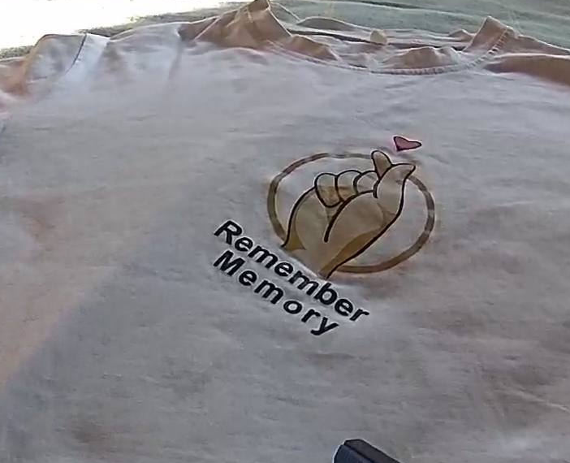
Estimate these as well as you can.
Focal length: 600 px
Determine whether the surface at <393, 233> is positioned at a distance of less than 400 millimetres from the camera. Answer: yes
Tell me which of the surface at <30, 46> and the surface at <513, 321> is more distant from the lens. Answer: That's the surface at <30, 46>.
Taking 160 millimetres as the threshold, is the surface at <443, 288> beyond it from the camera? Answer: yes
